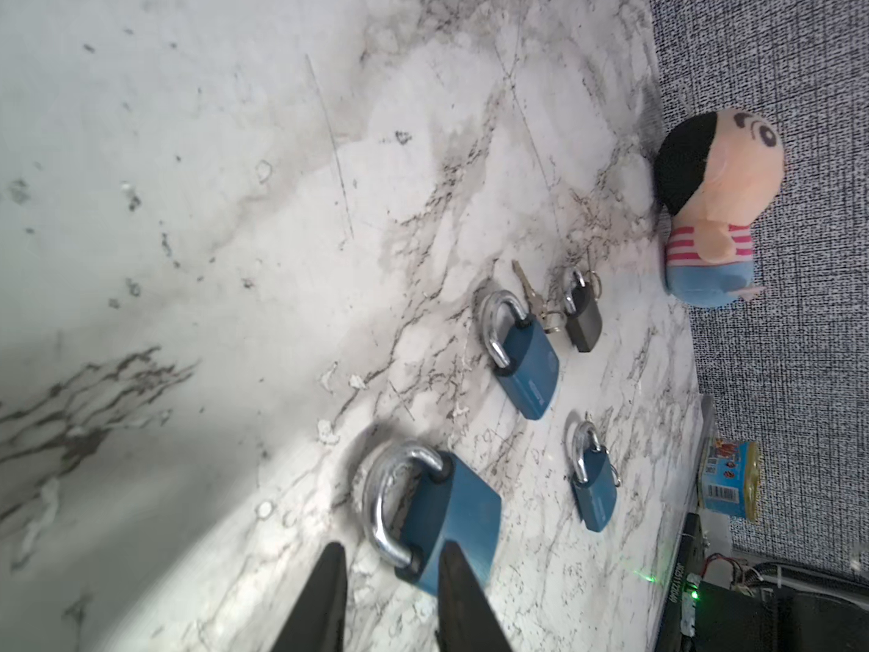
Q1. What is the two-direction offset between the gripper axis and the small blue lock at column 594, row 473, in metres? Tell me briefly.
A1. Go 0.128 metres right and 0.099 metres down.

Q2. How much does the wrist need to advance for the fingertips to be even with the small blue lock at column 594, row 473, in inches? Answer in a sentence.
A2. In the gripper's forward direction, the gap from the tips to the small blue lock at column 594, row 473 measures 5.0 inches.

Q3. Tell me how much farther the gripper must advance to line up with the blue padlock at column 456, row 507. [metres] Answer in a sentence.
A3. The forward distance from the fingertips along the gripper's pointing direction to the blue padlock at column 456, row 507 is 0.045 metres.

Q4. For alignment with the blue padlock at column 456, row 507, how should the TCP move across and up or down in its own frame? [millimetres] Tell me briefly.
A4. The gripper should go 25 millimetres right and 32 millimetres down.

